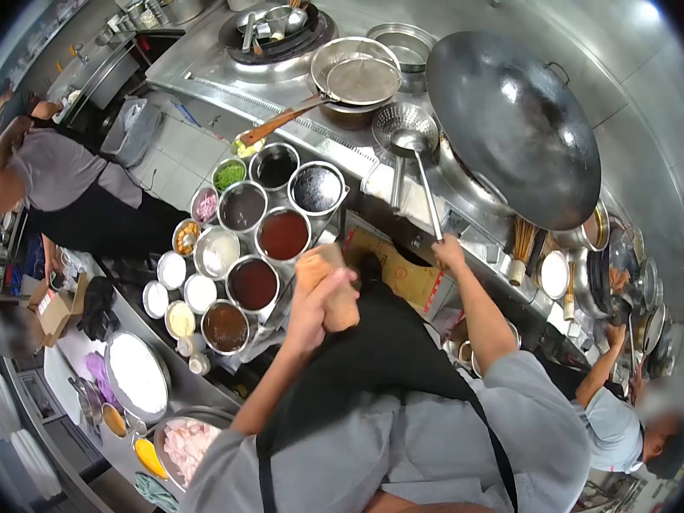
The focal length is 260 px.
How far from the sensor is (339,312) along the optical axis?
376 millimetres

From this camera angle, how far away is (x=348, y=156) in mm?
871

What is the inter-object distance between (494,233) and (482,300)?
484mm

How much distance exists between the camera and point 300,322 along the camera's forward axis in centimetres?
36.1

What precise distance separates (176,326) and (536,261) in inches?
51.44

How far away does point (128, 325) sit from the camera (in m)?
0.639

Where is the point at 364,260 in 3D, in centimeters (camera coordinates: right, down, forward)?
(13.4, 2.5, 158.2)

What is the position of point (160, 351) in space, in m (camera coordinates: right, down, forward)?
(-0.611, 0.317, 0.691)

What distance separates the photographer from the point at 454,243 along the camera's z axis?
0.665 metres

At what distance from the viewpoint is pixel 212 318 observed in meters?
0.697

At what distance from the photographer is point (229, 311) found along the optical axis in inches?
27.70

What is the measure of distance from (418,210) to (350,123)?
0.409 m

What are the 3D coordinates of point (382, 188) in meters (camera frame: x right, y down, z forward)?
(0.130, -0.217, 0.821)

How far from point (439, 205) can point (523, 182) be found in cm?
30.4

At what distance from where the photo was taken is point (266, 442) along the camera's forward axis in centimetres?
20.5

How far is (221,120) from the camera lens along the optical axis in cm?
153.8

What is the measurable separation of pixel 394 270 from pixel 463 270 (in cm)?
99.1
